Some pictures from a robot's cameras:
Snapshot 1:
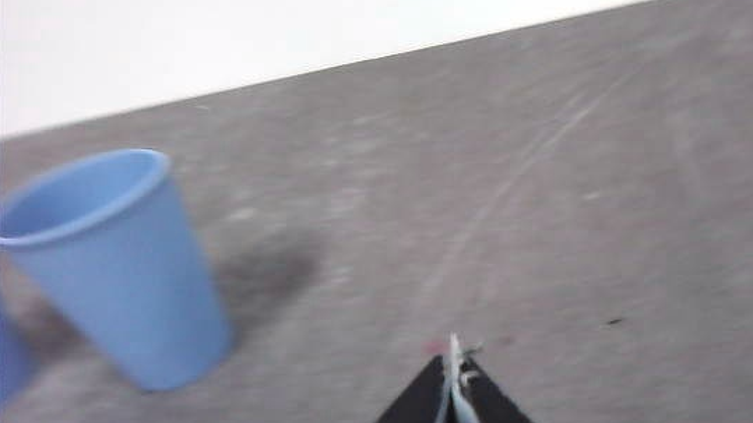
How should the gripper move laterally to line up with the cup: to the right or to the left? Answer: left
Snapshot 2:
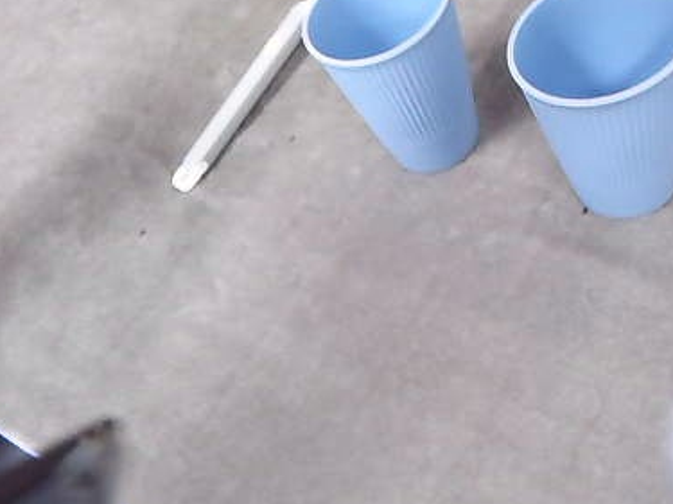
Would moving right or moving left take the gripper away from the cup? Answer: left
